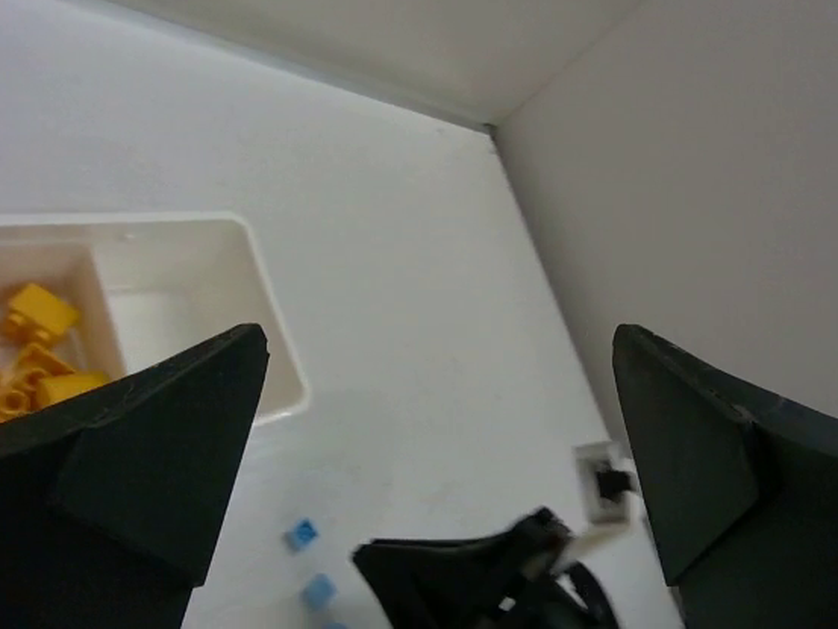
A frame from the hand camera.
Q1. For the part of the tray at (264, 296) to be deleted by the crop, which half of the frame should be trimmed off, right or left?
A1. Left.

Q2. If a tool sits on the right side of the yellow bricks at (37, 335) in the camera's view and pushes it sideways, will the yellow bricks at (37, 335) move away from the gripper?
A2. Yes.

